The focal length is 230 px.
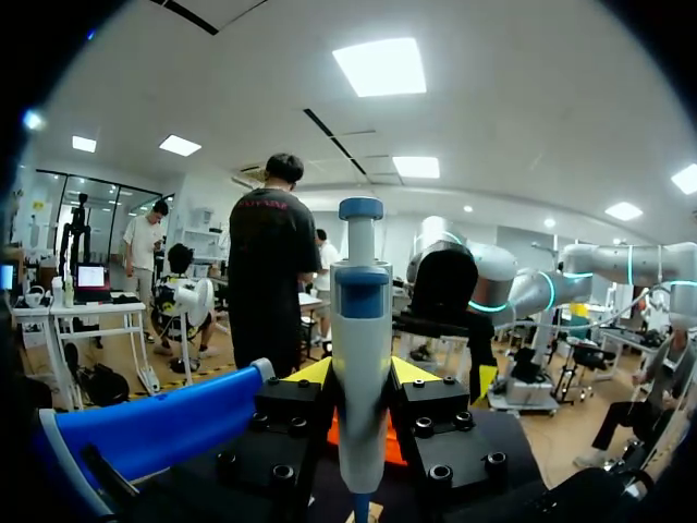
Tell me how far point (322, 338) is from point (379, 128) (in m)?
2.725

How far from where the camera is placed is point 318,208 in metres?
5.578

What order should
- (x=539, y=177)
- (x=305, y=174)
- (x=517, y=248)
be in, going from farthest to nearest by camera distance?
(x=517, y=248), (x=305, y=174), (x=539, y=177)

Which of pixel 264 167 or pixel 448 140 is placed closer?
pixel 448 140

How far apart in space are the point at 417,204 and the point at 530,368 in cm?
364.3

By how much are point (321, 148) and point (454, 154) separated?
1.701 meters

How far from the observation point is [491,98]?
1240 millimetres

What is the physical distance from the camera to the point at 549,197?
2591mm

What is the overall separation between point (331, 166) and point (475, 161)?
6.897 ft

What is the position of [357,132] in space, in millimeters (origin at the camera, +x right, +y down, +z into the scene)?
(-16, -1572, 2258)

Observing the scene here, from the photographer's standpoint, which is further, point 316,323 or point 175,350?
point 316,323

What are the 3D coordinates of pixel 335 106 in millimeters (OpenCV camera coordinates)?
(-221, -1588, 1788)

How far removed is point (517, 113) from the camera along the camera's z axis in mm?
1282

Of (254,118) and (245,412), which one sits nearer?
(245,412)

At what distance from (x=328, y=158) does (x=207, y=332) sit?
2.770 metres

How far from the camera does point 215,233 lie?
399.6cm

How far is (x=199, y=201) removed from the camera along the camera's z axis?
3.686m

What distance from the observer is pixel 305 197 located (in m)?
4.756

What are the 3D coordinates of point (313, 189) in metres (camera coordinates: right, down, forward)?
(-0.911, -1.650, 4.313)

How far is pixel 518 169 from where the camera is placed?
2.213m

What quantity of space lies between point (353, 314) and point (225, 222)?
5268 millimetres

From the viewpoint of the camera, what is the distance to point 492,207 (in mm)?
3552

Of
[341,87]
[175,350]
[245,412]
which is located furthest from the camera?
[175,350]
